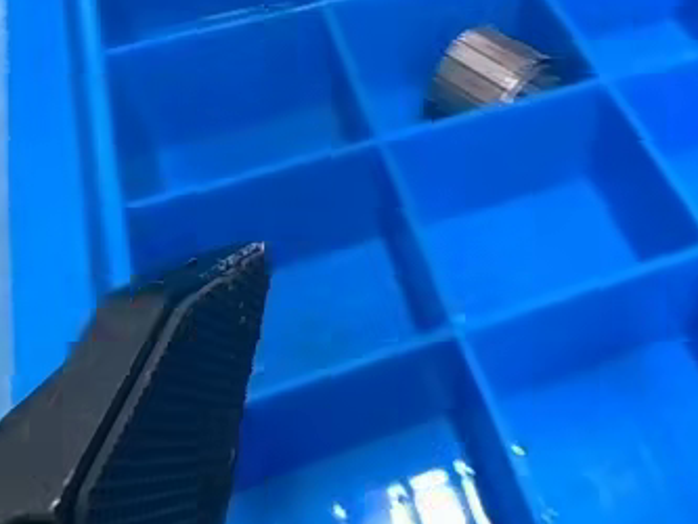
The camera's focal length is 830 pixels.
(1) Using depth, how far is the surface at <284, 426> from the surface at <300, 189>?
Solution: about 0.053 m
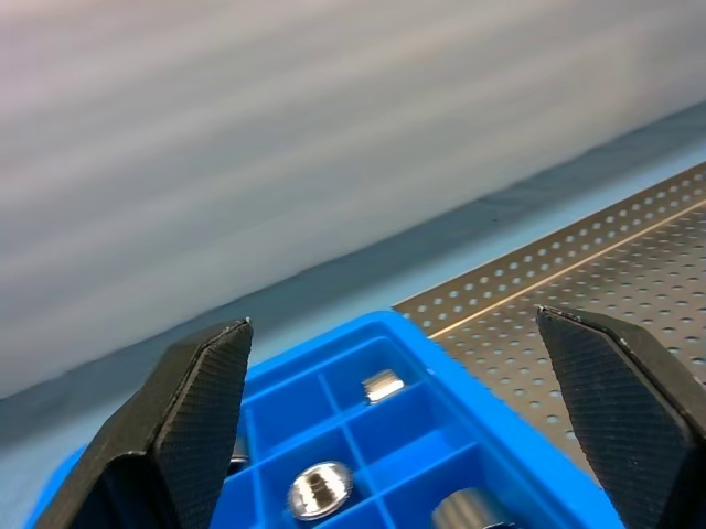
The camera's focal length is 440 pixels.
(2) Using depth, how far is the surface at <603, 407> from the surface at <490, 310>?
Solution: about 0.368 m
